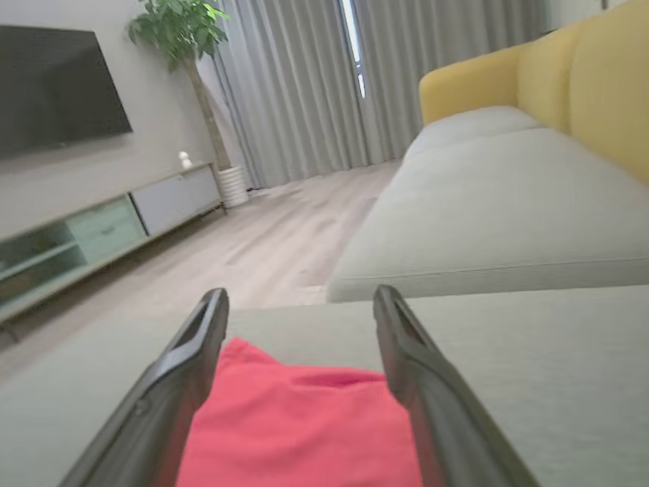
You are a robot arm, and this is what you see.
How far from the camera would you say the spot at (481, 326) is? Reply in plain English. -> The spot at (481, 326) lies at roughly 0.35 metres from the camera.
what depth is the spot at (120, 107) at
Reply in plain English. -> Measured from the camera, the spot at (120, 107) is 2.63 metres away.
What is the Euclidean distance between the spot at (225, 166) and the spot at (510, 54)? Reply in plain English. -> A string stretched from the spot at (225, 166) to the spot at (510, 54) would measure 2.45 metres.
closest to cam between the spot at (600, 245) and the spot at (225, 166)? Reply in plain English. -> The nearer to the camera, of the spot at (600, 245) and the spot at (225, 166), is the spot at (600, 245).
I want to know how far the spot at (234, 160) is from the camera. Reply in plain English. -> The spot at (234, 160) sits 4.06 metres from the camera.
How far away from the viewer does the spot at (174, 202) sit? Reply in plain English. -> The distance from the camera to the spot at (174, 202) comes out to 2.67 metres.
